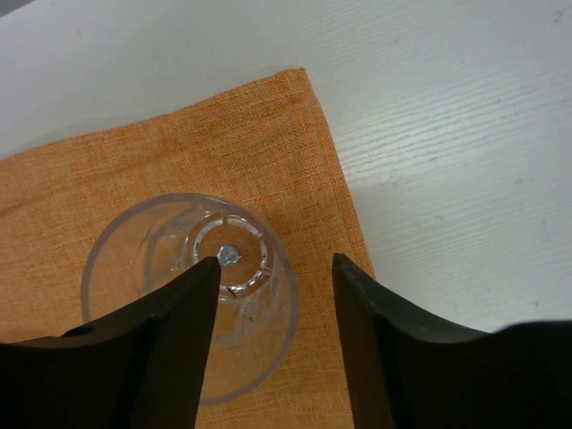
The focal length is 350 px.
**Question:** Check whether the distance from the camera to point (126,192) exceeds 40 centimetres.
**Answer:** no

